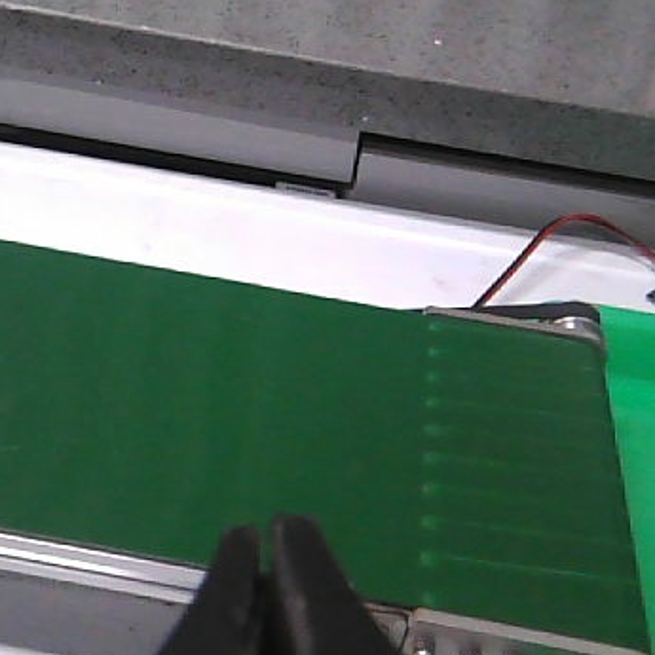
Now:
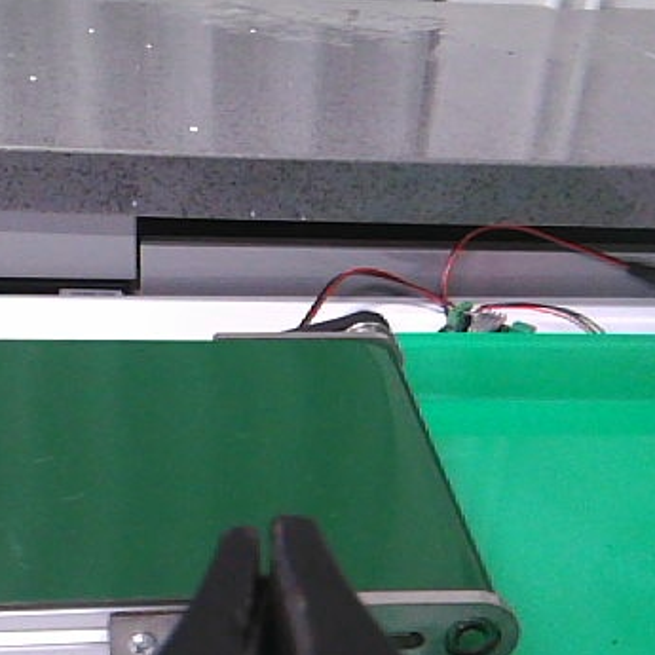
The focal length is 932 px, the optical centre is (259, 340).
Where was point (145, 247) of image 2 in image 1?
[365, 155]
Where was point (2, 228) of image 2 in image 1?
[234, 119]
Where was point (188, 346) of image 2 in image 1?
[401, 314]
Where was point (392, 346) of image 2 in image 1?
[598, 345]
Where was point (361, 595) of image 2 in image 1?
[529, 629]
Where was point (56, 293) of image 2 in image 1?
[272, 186]
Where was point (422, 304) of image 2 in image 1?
[636, 257]
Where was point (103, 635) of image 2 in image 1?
hidden
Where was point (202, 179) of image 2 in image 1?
[438, 105]
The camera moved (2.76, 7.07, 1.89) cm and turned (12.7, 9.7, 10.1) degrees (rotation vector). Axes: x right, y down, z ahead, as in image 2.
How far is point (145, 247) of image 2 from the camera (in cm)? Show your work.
Same point in image 1: (365, 155)
Lens distortion: small
With the camera's turn undone = (365, 155) rotated by (-12.7, -9.7, -10.1) degrees = (191, 362)
Parallax in y = 362 - 247 = 115 px
Pixels from centre = 362 - 340 = 22 px
Depth = (focal length * move down - pixels from centre * move ahead) / parallax = (932 * 7.07 - 22 * 1.89) / 115 = (6589.24 - 41.58) / 115 = 6547.66 / 115 = 56.9 cm
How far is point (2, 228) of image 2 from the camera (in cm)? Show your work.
Same point in image 1: (234, 119)
Lens distortion: small
With the camera's turn undone = (234, 119) rotated by (-12.7, -9.7, -10.1) degrees = (56, 348)
Parallax in y = 348 - 228 = 120 px
Pixels from centre = 348 - 340 = 8 px
Depth = (focal length * move down - pixels from centre * move ahead) / parallax = (932 * 7.07 - 8 * 1.89) / 120 = (6589.24 - 15.12) / 120 = 6574.12 / 120 = 54.8 cm
